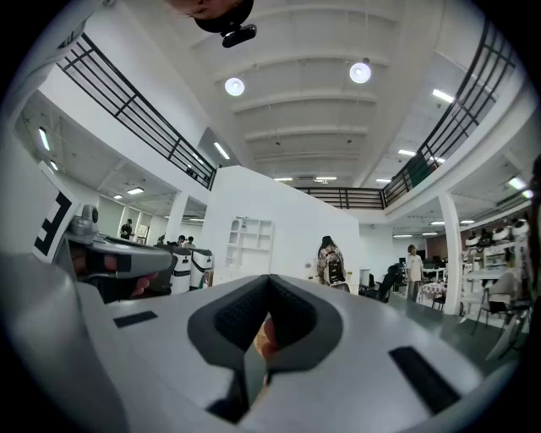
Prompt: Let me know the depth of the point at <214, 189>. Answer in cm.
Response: Roughly 362.6 cm

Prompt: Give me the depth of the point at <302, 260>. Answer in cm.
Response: Roughly 244.9 cm

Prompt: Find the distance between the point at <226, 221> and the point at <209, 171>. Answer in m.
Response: Roughly 2.016 m

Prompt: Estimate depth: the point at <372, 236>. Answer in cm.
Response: Roughly 441.6 cm

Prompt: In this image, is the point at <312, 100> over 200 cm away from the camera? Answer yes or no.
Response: Yes

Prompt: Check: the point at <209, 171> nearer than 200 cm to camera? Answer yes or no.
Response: No

